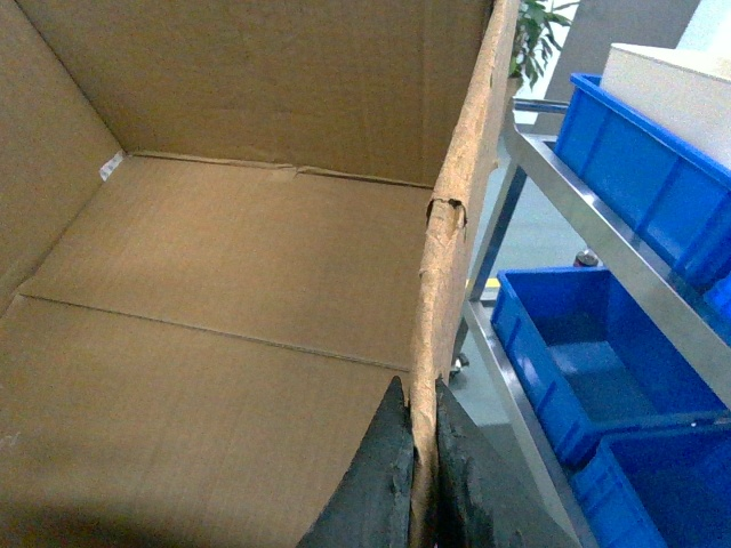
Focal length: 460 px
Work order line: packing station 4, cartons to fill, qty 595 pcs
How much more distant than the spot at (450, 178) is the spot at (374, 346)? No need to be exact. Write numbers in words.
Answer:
eighteen centimetres
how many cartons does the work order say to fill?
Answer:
595 pcs
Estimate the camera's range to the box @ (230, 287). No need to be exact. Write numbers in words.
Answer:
thirty-one centimetres
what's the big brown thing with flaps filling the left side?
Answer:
It's an open cardboard box.
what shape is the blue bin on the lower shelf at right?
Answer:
It's rectangular with an open top.
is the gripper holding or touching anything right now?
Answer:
The dark jaws at the bottom look to be at the edge of the cardboard wall, but it's not clear whether they're gripping it.
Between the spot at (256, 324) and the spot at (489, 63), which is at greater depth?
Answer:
the spot at (256, 324)
